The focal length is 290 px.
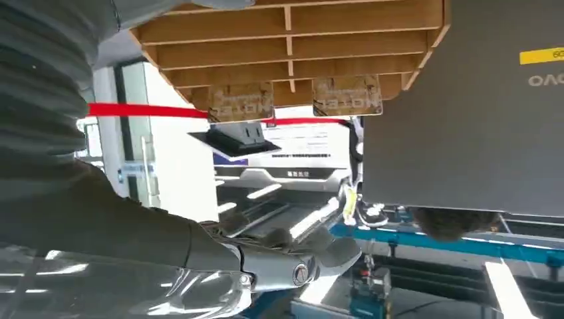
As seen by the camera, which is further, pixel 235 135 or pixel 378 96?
pixel 235 135

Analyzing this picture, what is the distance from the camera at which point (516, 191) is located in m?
0.26

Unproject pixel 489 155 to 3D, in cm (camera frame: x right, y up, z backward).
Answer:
(19.4, 0.5, -26.8)

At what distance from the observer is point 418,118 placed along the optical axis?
0.29 m

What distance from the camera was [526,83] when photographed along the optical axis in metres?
0.26

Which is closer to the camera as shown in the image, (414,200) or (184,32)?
(184,32)

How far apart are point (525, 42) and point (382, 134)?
0.15 m

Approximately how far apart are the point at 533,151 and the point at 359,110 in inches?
6.69

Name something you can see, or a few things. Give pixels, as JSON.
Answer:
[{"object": "rack", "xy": [292, 40]}]

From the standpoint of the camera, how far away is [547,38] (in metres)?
0.26

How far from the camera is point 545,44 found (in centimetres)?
26.2

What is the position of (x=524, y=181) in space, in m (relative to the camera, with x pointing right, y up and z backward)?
(0.217, -0.017, -0.256)

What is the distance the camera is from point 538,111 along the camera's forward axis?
0.26 metres

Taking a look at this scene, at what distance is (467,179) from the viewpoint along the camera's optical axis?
0.27 m

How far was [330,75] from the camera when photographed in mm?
234

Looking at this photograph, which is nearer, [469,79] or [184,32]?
[184,32]

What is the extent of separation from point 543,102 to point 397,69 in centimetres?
14.7

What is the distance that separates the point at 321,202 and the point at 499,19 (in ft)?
20.32
